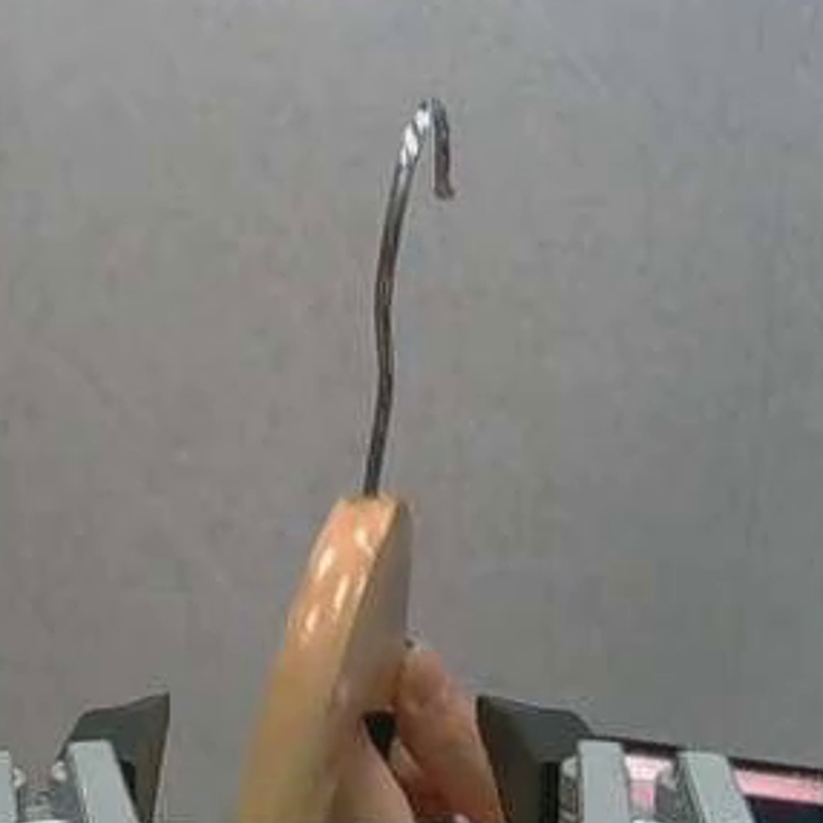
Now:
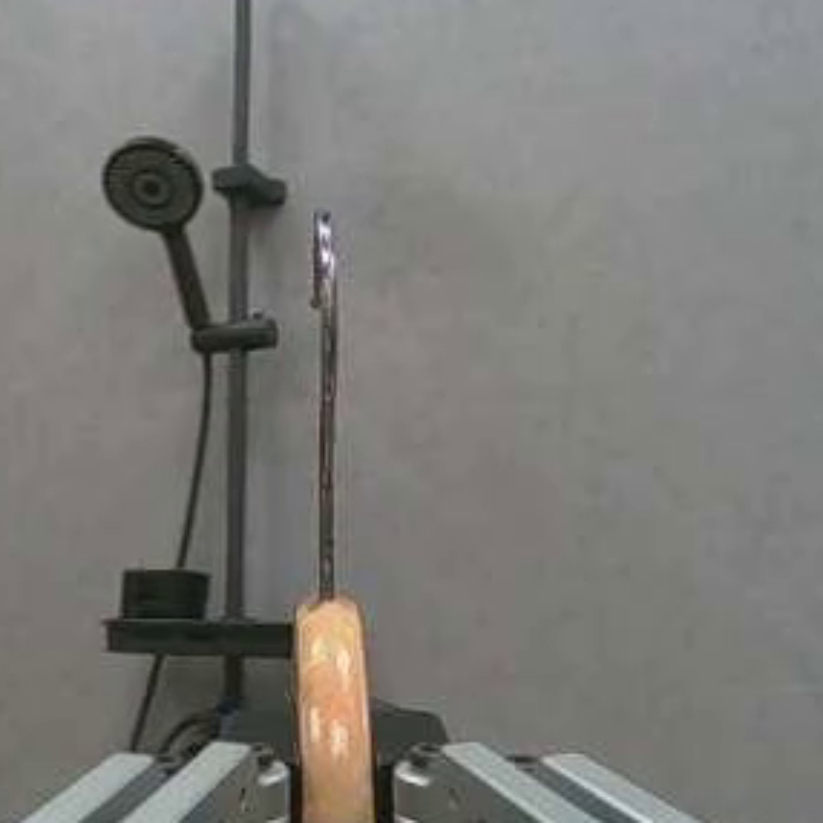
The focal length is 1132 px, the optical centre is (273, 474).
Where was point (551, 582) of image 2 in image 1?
out of view
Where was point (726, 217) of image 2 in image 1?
[200, 132]
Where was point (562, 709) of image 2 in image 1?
out of view
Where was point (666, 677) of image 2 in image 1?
[58, 574]
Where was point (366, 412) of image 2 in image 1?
out of view
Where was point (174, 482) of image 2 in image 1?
out of view
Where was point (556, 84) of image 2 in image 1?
out of view
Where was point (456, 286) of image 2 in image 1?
out of view
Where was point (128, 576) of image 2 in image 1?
out of view
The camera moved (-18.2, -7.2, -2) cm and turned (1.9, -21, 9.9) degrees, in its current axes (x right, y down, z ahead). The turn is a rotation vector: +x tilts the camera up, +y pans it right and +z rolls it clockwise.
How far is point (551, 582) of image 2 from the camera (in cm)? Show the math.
Same point in image 1: out of view, so can't triangulate
Depth by eye ≈ 125.1 cm
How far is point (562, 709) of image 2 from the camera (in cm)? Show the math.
Same point in image 1: out of view, so can't triangulate
Depth by eye ≈ 123.4 cm
